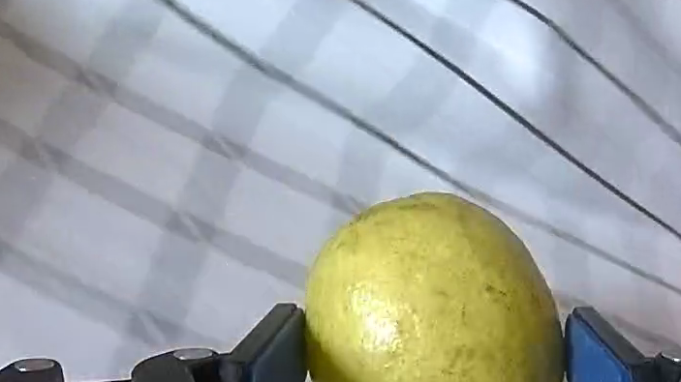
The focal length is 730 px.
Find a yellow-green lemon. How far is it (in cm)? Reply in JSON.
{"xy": [435, 345], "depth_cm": 11.7}
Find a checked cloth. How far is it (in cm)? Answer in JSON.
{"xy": [139, 12], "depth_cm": 22.1}
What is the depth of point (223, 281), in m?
0.191
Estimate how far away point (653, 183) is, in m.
0.325
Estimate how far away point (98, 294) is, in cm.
16.5
